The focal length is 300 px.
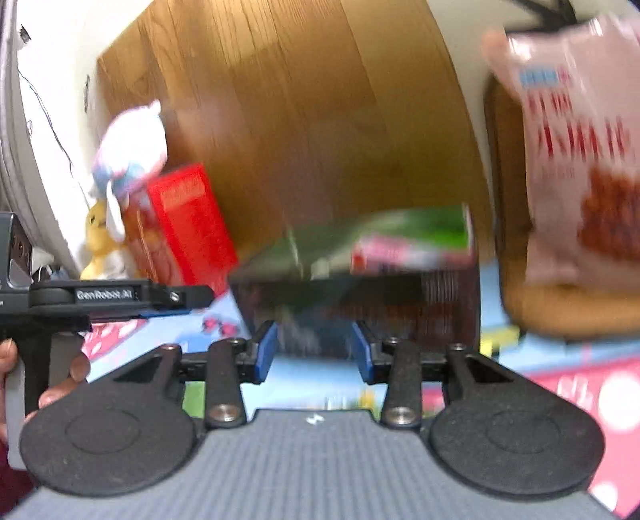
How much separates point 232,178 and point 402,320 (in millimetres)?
343

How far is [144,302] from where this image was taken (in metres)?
0.16

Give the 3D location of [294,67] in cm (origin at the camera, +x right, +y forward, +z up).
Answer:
(-2.2, 29.8, 22.3)

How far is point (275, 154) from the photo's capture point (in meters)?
0.37

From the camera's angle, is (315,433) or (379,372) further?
(379,372)

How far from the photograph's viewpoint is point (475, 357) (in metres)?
0.08

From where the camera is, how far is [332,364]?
0.23 m

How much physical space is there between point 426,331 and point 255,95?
0.34m

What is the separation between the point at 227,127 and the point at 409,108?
0.26 meters

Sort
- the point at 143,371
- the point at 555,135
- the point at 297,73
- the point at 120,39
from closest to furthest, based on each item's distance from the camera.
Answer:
the point at 143,371 < the point at 555,135 < the point at 297,73 < the point at 120,39

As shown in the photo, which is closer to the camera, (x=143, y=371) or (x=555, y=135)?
(x=143, y=371)

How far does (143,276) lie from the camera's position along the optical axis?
0.49 metres

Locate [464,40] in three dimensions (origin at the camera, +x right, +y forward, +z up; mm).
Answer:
(156, 217, 225)

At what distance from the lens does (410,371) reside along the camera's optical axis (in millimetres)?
76

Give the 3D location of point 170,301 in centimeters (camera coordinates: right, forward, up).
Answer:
(-9.7, 18.5, -2.9)

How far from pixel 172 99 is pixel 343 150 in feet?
1.07

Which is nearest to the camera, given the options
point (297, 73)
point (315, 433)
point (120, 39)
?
point (315, 433)

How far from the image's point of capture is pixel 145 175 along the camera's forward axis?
40.1 cm

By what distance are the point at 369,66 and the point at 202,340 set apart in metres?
0.35

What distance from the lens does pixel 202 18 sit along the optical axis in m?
0.32

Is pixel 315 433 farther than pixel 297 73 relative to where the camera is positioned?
No

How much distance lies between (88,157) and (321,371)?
865mm

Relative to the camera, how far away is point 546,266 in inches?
8.39
